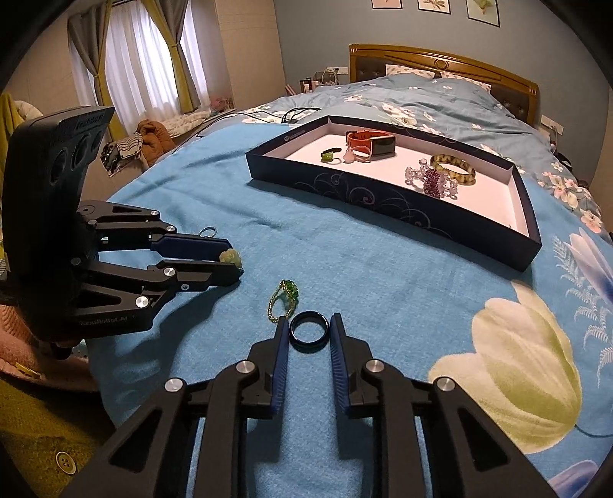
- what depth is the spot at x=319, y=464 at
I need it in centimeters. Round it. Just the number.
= 8
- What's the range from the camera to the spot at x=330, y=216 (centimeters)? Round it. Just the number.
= 19
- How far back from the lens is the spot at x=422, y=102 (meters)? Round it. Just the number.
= 0.76
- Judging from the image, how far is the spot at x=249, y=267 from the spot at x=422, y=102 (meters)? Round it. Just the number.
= 1.07
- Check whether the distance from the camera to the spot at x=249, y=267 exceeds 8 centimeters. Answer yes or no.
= Yes.
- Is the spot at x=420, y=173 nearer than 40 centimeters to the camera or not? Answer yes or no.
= Yes.
